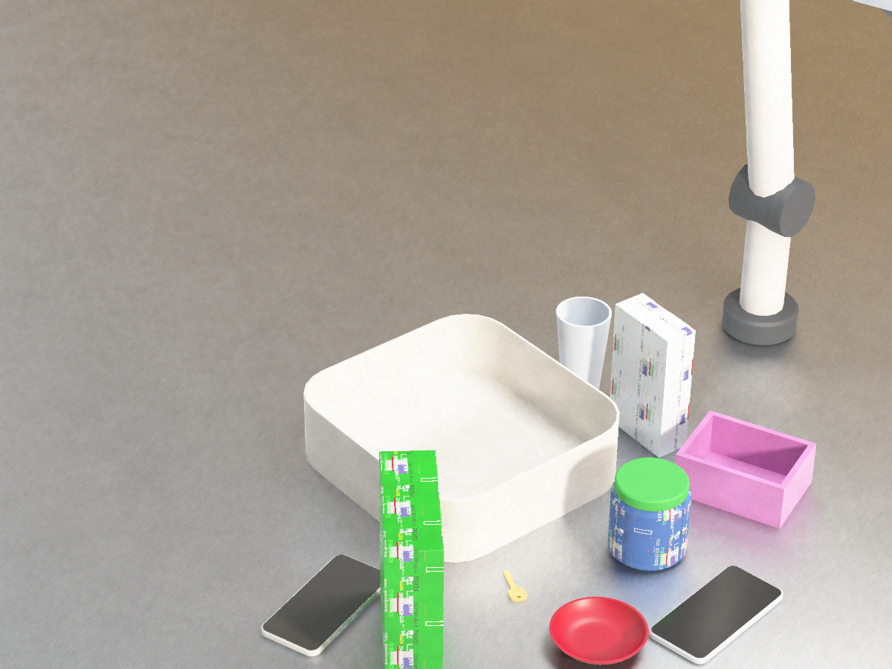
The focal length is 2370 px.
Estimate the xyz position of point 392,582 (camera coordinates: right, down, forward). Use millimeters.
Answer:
(-54, 249, 2385)

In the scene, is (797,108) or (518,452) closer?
(518,452)

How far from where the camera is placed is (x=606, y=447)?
2729 mm

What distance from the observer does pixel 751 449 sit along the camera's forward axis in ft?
9.182

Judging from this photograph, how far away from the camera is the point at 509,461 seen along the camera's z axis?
2810 millimetres

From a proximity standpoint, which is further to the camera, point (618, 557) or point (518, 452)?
point (518, 452)

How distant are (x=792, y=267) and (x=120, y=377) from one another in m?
0.908

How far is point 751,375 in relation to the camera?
2.967 metres

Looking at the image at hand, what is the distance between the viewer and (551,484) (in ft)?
8.828

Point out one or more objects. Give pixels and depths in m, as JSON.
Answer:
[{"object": "box", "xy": [411, 560], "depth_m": 2.370}, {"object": "jar", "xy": [649, 514], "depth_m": 2.603}]

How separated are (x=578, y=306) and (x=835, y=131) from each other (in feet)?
2.464

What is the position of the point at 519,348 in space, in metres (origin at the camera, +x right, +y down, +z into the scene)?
(0.089, 0.017, 2.885)

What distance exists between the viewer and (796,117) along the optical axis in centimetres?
351.9

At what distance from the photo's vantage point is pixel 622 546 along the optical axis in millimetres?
2641

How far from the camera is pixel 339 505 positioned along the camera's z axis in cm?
274.4

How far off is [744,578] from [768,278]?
19.61 inches

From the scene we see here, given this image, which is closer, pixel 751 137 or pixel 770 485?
pixel 770 485

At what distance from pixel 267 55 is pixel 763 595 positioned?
4.673ft
